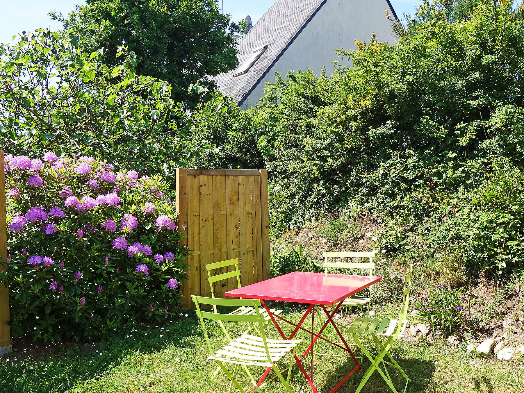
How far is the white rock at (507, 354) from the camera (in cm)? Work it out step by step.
Edge pixels: (496, 353), (515, 353)
Actual size: about 19.0 cm
Size in the image = 515 - 496 = 19 px
Focal length: about 400 px
Distance from the camera = focal length * actual size / size in the image = 400 * 19.0 / 19 = 400.0 cm
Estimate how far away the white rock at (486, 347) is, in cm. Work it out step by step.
Edge pixels: (492, 338), (484, 356)
Actual size: about 19.8 cm
Size in the image = sqrt((492 - 484)^2 + (356 - 338)^2) = 20 px
Distance from the camera = focal length * actual size / size in the image = 400 * 19.8 / 20 = 396.0 cm
